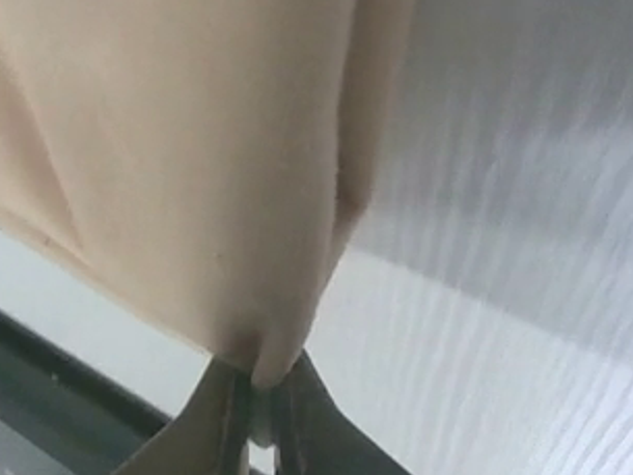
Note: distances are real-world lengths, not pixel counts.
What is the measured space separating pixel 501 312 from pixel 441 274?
15mm

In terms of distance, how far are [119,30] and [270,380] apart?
0.222 feet

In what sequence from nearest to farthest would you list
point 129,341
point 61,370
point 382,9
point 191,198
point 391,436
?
point 382,9 → point 191,198 → point 391,436 → point 129,341 → point 61,370

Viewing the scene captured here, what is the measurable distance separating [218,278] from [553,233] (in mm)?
61

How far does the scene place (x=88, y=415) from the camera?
1.237ft

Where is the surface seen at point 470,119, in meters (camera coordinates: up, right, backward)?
(0.020, 0.026, -0.139)

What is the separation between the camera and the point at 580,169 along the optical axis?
0.136 m

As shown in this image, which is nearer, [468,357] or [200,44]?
[200,44]

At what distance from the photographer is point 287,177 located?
0.442 ft

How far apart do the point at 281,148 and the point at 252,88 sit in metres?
0.011

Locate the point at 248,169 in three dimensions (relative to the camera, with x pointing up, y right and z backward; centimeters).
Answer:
(1.1, -1.2, -13.6)

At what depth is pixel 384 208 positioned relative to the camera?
170 mm

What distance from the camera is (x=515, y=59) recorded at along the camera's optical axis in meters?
0.127

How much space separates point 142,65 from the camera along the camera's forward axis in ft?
0.470

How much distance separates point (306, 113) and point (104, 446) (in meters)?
0.313

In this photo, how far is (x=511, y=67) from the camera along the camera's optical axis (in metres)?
0.128

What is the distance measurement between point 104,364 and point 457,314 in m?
0.182

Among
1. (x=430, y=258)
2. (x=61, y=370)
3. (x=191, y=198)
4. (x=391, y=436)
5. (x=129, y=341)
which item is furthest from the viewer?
(x=61, y=370)

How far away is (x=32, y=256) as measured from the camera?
0.286 meters

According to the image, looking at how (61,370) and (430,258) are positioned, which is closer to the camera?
(430,258)

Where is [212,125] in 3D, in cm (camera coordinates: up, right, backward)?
(1.9, -1.8, -13.6)

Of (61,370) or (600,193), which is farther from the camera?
(61,370)

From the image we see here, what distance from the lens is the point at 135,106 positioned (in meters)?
0.151
